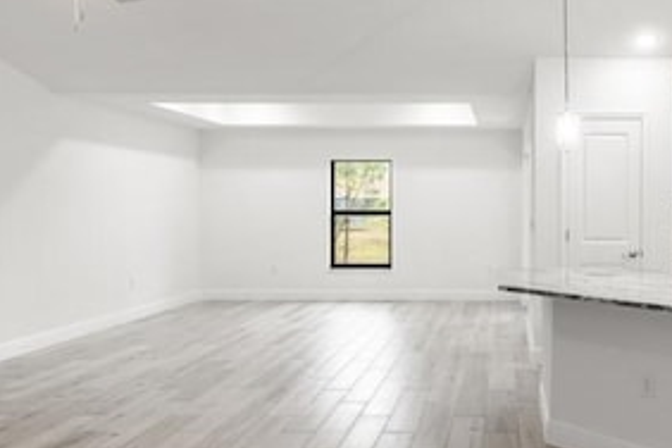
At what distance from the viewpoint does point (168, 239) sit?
9.72 metres

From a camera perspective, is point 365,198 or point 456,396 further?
point 365,198

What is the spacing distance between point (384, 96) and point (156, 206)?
3.84 metres

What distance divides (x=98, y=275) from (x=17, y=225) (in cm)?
140

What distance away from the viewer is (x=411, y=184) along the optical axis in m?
9.85

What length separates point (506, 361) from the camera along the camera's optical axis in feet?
19.1

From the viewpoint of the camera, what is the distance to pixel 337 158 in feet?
33.3

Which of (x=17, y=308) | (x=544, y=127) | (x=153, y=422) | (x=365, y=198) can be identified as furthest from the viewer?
(x=365, y=198)

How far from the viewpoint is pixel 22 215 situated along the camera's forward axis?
713 centimetres

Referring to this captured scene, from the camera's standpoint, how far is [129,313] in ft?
28.9

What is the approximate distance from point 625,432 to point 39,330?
5755mm

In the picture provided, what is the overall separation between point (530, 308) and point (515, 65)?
2297 mm

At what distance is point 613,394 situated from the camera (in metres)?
3.34

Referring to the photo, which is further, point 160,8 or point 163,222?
point 163,222

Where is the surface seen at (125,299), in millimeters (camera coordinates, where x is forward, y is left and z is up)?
(8790, 2282, -843)

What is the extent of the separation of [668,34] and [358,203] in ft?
18.6

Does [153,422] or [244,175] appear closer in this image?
[153,422]

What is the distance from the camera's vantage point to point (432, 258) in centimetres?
981

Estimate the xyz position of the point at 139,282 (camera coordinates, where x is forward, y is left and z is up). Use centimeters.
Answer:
(908, 220, -68)

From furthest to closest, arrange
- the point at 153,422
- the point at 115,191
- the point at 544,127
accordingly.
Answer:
the point at 115,191 > the point at 544,127 > the point at 153,422

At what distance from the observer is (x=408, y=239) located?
9884mm

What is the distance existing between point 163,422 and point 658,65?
4555mm

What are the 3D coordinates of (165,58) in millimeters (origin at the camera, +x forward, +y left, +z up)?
(6568, 1405, 1451)
